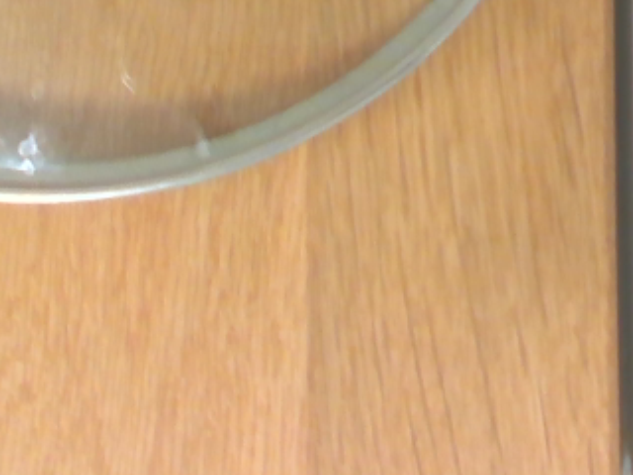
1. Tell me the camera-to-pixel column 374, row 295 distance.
202 mm
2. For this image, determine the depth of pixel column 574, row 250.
198 mm
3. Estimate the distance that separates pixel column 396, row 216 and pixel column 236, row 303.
31 mm
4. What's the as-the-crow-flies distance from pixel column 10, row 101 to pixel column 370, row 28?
62 mm
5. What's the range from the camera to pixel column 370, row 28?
202 mm
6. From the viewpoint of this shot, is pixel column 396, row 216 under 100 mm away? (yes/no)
no
